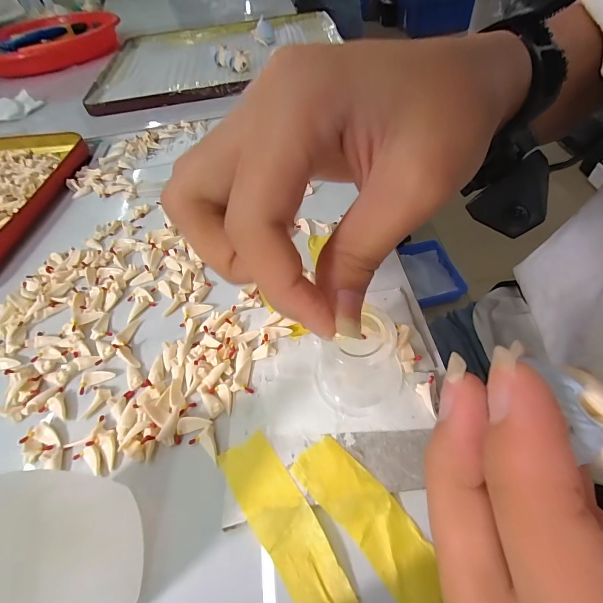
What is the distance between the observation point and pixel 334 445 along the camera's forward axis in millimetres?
135

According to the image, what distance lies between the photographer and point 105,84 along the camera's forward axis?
1.356ft

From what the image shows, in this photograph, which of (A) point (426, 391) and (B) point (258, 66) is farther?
(B) point (258, 66)

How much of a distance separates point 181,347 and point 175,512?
0.068 m

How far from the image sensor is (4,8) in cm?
55.7

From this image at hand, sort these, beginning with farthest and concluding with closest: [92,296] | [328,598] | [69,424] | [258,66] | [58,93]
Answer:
[58,93]
[258,66]
[92,296]
[69,424]
[328,598]

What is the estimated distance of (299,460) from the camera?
0.437ft

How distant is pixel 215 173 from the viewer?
0.315 feet

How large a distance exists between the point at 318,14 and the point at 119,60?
0.945 feet

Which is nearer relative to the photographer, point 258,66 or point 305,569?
point 305,569

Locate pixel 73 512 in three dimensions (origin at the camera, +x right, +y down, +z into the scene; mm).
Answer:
(-67, 62, 107)

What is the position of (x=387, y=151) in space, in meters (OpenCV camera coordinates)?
(0.025, -0.043, 0.090)

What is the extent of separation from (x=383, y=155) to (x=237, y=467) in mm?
126

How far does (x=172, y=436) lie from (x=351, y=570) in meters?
0.085

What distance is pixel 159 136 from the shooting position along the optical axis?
1.038ft

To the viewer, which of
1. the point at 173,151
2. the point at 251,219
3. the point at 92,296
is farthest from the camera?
the point at 173,151

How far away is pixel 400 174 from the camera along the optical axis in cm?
9.0

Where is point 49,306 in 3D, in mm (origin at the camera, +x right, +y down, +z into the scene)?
(-143, 2, 200)

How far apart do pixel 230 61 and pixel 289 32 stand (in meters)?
0.172

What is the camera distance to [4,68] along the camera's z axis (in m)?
0.464

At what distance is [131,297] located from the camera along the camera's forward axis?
0.200m
